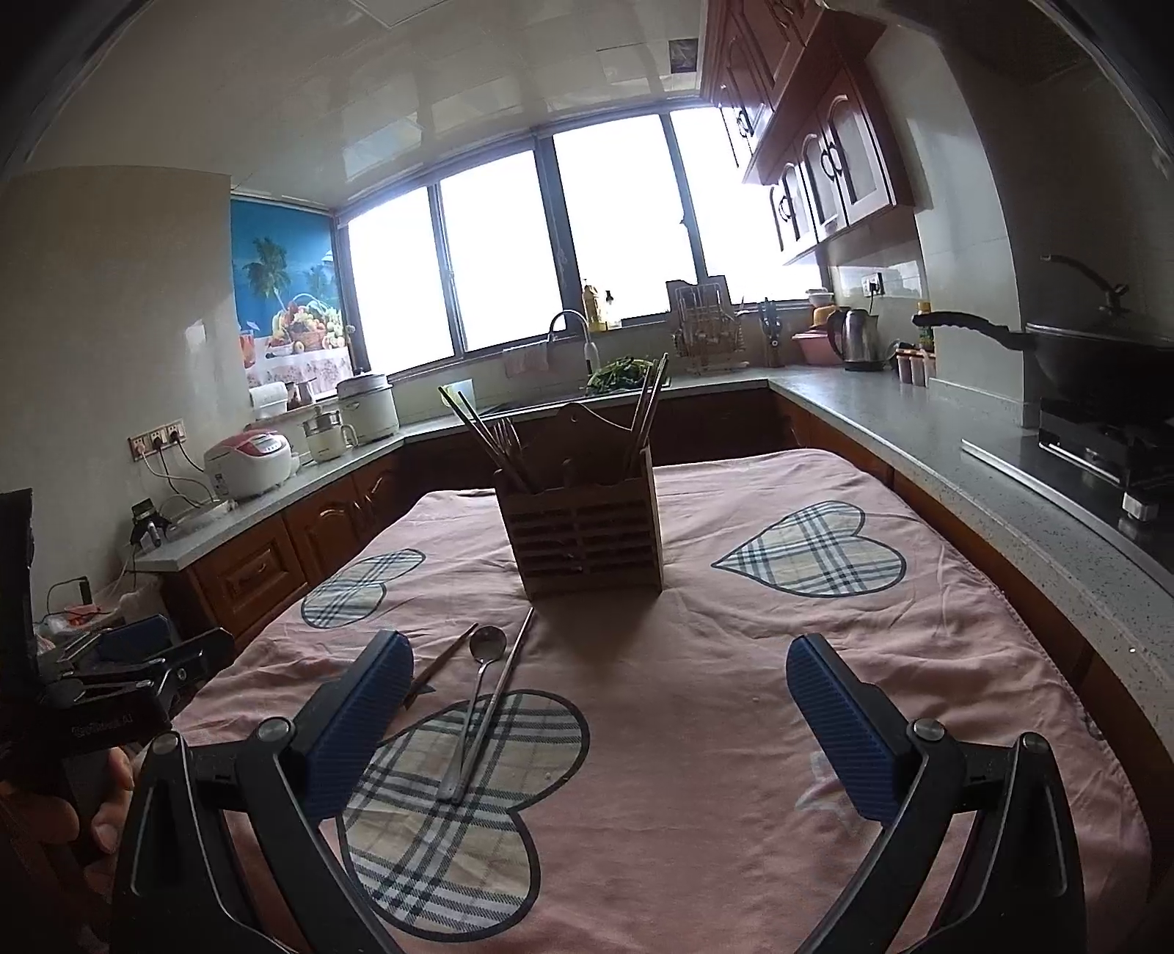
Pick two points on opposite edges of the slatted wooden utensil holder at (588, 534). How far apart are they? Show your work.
Physical size ~ 14.4 cm
Opposite edges: (510, 540), (657, 518)
Size in the image = sqrt((657 - 510)**2 + (540 - 518)**2) = 149 px
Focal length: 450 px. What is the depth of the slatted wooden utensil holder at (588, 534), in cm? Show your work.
Distance = focal length * physical size / size in the image = 450 * 14.4 / 149 = 43.5 cm
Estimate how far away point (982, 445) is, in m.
0.47
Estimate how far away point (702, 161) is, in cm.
177.0
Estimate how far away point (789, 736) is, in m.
0.23
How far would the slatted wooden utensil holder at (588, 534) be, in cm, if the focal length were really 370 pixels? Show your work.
Distance = focal length * physical size / size in the image = 370 * 14.4 / 149 = 35.8 cm
